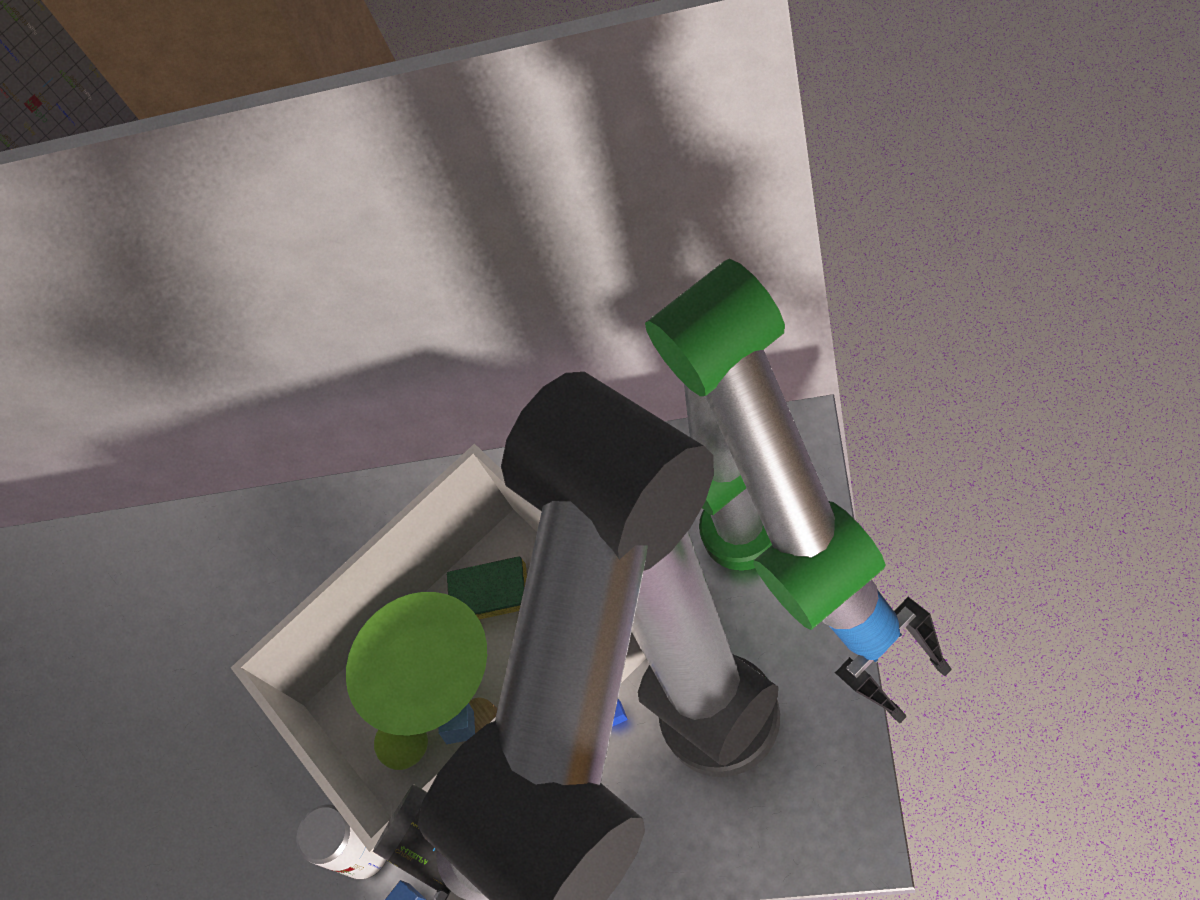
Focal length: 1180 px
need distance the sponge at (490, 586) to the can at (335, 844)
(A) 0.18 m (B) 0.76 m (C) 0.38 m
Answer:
(C)
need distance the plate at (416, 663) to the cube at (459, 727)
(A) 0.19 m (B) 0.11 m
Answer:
(B)
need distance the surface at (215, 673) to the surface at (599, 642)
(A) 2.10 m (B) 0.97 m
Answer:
(B)
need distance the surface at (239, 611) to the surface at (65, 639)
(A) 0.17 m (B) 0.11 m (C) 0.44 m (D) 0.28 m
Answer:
(D)
